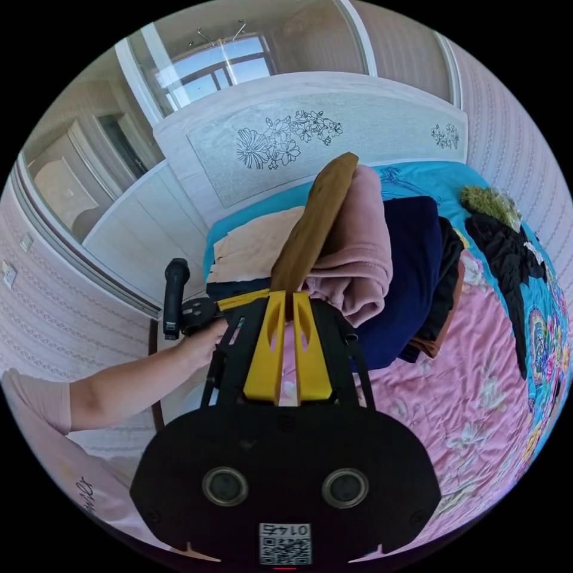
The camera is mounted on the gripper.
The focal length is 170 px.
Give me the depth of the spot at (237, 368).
Roughly 2.6 inches.
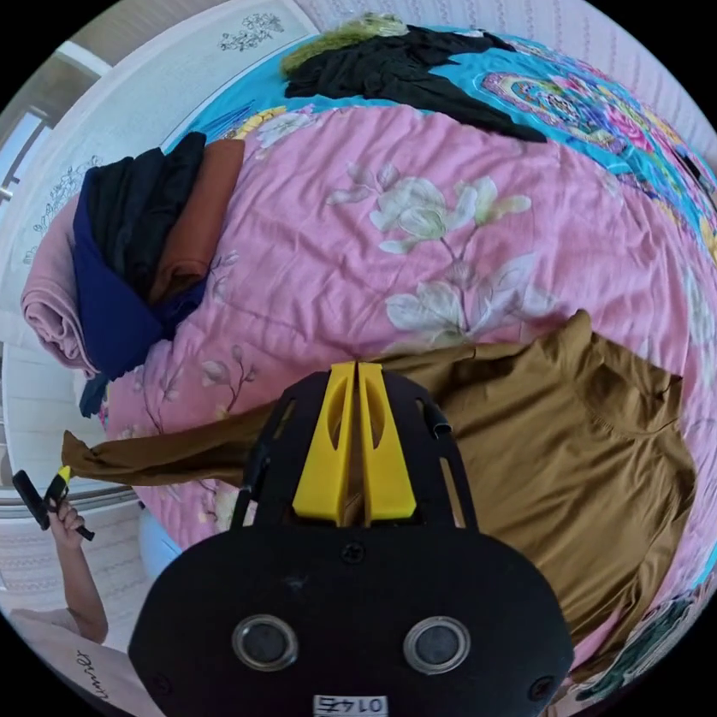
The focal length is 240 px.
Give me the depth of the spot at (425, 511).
Roughly 2.2 inches.
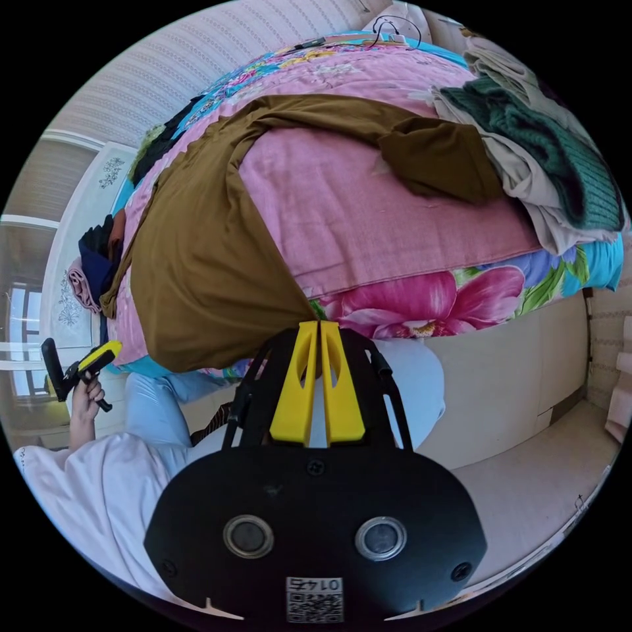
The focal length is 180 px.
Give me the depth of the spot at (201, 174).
Roughly 8.2 inches.
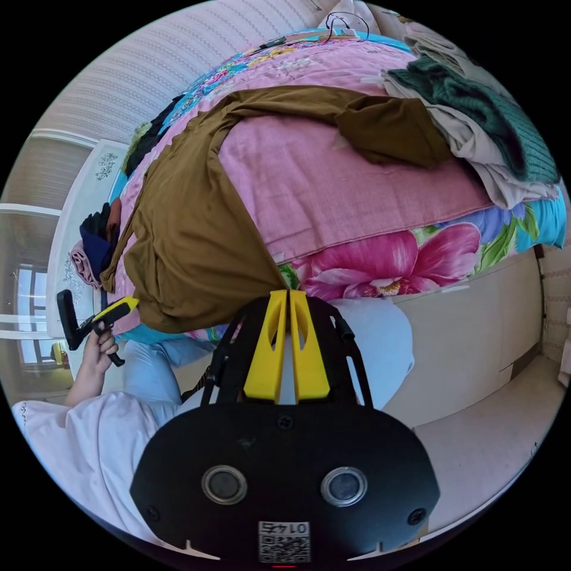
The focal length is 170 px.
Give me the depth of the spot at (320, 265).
Roughly 6.0 inches.
